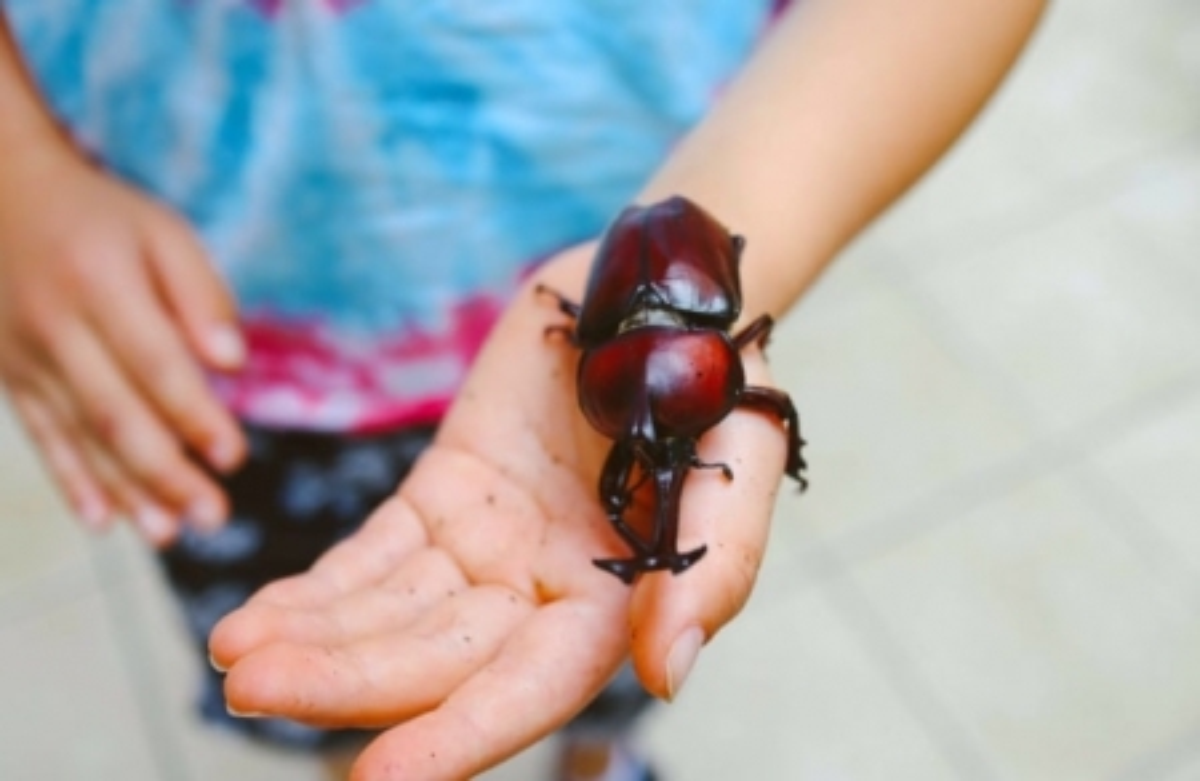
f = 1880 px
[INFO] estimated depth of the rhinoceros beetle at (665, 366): 28 centimeters.
